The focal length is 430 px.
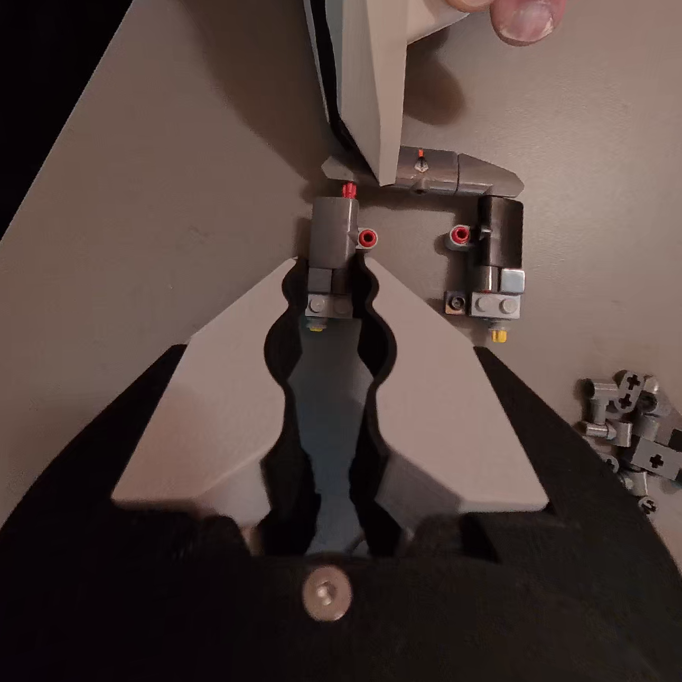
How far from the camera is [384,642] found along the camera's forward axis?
1.94 inches

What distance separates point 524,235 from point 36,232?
0.594 feet

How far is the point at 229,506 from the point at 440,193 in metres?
0.119

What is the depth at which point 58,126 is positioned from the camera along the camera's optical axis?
0.192 metres

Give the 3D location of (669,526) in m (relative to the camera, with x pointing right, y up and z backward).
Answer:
(0.119, -0.065, -0.165)

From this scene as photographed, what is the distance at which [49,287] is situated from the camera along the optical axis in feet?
0.506

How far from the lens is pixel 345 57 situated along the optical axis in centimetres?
10.7

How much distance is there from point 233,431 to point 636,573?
0.061 m

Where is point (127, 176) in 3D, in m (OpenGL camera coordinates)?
(-0.080, 0.062, -0.151)

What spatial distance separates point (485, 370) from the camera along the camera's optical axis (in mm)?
88

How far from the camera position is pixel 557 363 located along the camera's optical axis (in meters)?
0.160

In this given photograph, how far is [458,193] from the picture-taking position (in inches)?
5.62

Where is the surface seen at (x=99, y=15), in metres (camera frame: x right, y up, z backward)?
(-0.110, 0.149, -0.175)

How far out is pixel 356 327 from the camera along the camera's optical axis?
0.158 metres

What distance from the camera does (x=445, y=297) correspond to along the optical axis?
0.155 metres

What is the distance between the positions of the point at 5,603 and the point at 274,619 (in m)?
0.034

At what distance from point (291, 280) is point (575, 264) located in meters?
0.108

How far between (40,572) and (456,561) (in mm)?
53
